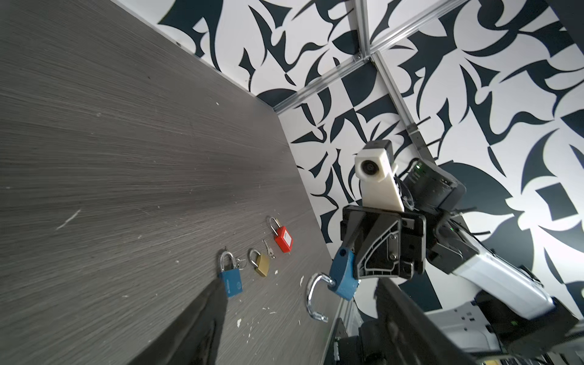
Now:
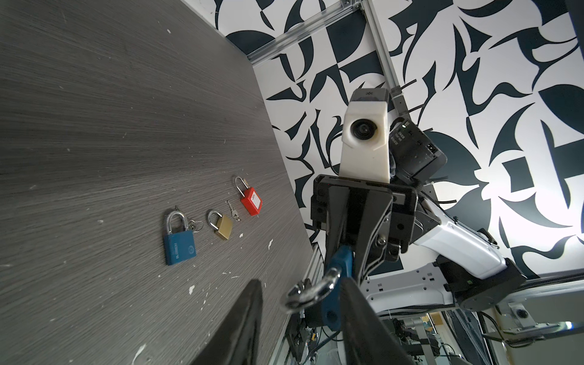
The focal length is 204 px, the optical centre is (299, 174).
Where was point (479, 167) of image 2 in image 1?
[510, 195]
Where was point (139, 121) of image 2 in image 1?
[200, 178]
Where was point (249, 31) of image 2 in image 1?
[275, 89]
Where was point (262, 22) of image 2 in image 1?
[286, 81]
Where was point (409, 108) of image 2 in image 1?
[426, 142]
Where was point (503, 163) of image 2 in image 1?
[536, 190]
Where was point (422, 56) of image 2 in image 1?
[434, 95]
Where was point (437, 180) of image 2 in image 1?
[465, 211]
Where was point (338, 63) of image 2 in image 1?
[354, 107]
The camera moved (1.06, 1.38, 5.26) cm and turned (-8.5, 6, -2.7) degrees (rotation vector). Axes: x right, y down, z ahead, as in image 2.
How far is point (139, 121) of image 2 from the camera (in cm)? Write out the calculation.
In image 1: (200, 178)
Lens distortion: small
Without the rotation = (200, 178) rotated by (8.5, -6, 2.7) degrees = (172, 141)
Shift in x = 172 − 139 = 33 px
Pixels from centre = 172 − 299 = -127 px
Depth = (focal length × move right − pixels from centre × move ahead) ÷ shift = (204 × 1.06 − (-127) × 5.26) ÷ 33 = (216.24 − (-668.02)) ÷ 33 = 884.26 ÷ 33 = 26.8 cm
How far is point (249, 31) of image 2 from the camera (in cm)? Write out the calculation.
In image 1: (275, 89)
Lens distortion: small, but non-square pixels can throw off triangulation
Depth by eye ≈ 68.4 cm
